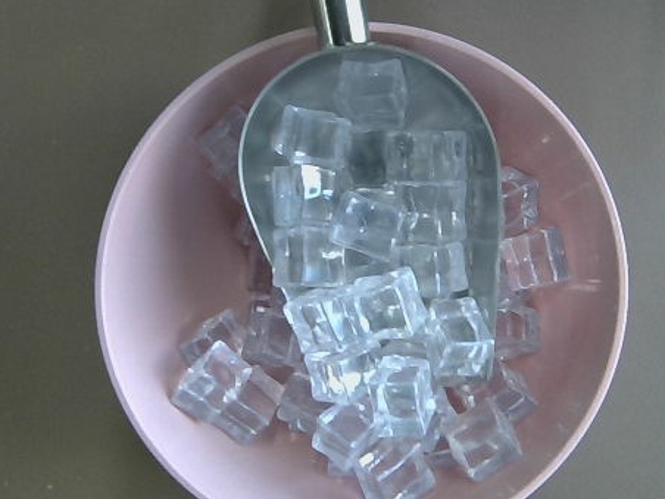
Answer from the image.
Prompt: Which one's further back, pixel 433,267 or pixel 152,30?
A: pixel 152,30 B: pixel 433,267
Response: A

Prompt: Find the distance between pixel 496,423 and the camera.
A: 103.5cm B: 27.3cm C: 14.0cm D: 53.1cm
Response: B

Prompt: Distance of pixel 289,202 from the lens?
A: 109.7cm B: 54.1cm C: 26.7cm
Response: C

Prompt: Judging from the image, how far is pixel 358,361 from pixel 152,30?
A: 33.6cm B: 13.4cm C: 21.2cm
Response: C

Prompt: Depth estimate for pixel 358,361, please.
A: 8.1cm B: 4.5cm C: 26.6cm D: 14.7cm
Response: C

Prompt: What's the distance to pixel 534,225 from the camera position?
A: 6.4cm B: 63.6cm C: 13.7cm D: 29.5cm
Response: D

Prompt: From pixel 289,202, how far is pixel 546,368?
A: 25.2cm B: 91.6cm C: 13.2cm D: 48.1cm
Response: C

